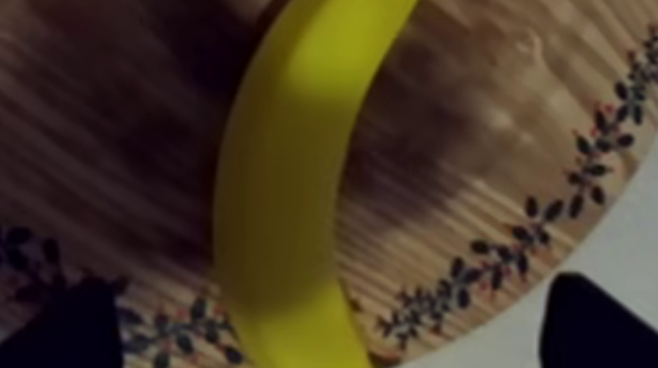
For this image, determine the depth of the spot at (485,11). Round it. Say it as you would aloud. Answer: Twenty-one centimetres
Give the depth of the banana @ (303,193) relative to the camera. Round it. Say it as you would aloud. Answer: Seventeen centimetres
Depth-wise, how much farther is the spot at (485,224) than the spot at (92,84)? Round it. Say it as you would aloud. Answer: Four centimetres
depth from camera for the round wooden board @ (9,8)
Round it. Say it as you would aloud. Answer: Seventeen centimetres
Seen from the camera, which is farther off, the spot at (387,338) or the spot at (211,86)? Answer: The spot at (387,338)
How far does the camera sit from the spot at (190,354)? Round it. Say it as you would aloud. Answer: Twenty centimetres
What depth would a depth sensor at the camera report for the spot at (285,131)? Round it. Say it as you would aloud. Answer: Seventeen centimetres
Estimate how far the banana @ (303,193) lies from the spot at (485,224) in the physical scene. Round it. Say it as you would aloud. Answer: Eight centimetres
